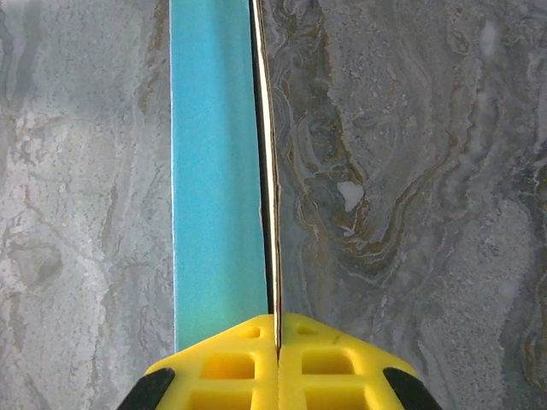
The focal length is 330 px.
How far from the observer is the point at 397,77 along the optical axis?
26.1 cm

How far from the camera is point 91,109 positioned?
24.6 centimetres

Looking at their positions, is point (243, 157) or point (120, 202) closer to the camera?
point (243, 157)

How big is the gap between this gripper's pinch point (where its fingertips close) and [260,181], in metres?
0.04

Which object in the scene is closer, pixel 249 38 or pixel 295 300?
pixel 249 38

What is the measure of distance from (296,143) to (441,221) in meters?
0.12

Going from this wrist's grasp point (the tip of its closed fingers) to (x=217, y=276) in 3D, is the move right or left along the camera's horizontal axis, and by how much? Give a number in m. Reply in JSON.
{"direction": "left", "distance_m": 0.018}

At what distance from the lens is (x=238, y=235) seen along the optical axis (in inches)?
4.05

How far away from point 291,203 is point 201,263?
14.2 cm

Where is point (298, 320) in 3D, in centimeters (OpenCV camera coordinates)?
(0.6, 3.0, 8.6)

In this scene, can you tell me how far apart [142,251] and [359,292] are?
5.93 inches

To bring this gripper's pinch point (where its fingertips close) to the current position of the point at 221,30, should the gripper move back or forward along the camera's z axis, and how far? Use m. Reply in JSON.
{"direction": "forward", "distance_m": 0.023}

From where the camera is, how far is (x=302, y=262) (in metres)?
0.23

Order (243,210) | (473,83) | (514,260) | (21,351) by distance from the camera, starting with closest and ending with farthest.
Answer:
(243,210)
(21,351)
(514,260)
(473,83)

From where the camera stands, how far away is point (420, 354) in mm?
221

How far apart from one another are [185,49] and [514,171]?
25.3cm

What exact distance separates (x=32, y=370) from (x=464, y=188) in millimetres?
318

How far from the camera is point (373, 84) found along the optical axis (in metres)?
0.26

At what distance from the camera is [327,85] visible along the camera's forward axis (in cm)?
25.7

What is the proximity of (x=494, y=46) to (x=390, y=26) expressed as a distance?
0.286 feet

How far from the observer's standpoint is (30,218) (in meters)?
0.23

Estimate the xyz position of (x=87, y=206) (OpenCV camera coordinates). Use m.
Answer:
(-0.131, 0.001, 0.231)

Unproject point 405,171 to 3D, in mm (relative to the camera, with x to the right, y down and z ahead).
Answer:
(97, -25, 246)

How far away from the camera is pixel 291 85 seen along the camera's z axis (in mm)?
256

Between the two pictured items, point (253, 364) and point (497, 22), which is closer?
point (253, 364)

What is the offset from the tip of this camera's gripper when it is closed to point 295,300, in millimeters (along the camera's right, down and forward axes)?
(13, 29, 131)

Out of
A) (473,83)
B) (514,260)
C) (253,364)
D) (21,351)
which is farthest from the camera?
(473,83)
